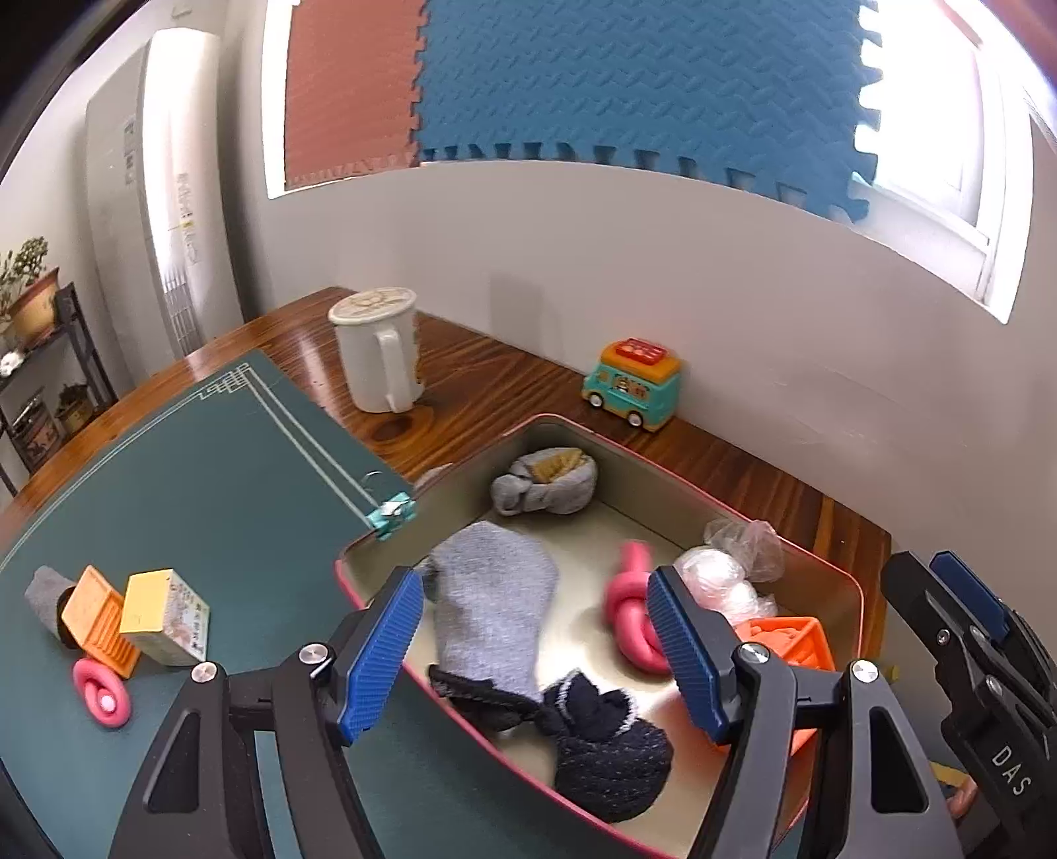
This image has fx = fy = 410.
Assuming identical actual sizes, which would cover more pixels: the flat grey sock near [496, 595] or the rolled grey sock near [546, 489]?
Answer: the flat grey sock
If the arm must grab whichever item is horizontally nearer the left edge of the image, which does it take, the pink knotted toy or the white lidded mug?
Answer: the white lidded mug
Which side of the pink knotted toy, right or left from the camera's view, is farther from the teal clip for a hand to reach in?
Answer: right
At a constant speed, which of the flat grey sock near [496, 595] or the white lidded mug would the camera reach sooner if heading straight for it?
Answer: the flat grey sock
